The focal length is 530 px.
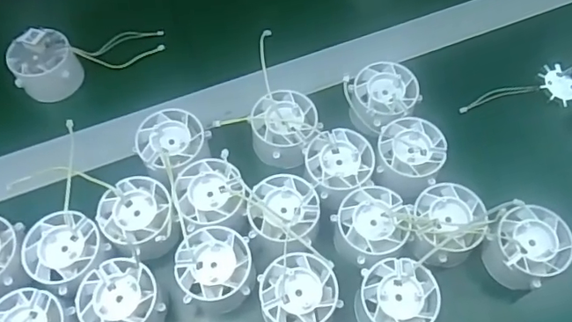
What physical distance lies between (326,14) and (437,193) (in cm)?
23.7

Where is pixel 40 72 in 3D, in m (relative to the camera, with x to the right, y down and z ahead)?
(-0.195, -0.070, 0.427)

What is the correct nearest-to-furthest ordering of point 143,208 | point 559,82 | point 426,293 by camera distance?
1. point 426,293
2. point 143,208
3. point 559,82

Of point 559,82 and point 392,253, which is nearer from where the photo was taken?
point 392,253

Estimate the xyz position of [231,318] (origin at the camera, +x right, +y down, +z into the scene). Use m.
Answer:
(-0.038, 0.109, 0.369)

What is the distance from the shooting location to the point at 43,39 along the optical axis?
0.431 metres

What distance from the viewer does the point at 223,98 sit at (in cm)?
43.5

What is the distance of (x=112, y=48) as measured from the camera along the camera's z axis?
45.9 centimetres

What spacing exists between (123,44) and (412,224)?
0.289 metres

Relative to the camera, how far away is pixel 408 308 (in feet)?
1.093

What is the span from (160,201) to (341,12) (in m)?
0.275

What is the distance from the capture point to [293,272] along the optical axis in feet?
1.120

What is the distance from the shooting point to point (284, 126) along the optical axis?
0.394 meters

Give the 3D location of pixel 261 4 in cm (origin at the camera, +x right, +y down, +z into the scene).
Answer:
(-2.4, -15.4, 52.5)

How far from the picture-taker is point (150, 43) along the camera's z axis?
1.562 ft

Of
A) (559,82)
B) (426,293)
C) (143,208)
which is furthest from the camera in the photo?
(559,82)

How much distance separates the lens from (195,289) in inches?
13.53

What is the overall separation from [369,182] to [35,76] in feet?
0.906

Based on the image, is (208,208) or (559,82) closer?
(208,208)

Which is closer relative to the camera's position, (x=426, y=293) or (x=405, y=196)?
(x=426, y=293)

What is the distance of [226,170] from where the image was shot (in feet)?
1.249

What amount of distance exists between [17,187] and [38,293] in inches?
3.11

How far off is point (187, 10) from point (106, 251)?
270mm
